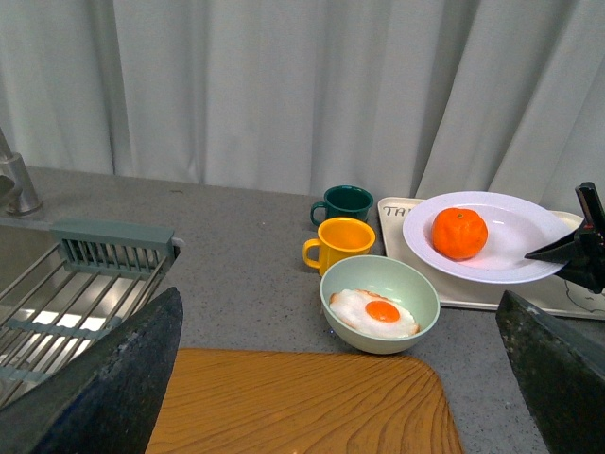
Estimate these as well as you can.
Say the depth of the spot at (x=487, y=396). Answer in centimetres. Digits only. 38.6
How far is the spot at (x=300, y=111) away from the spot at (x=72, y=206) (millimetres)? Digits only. 429
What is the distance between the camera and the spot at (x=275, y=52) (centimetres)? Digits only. 58.4
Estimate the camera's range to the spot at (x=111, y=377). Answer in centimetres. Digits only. 6.8
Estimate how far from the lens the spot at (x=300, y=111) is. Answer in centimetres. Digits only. 63.1
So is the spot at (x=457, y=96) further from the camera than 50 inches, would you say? No
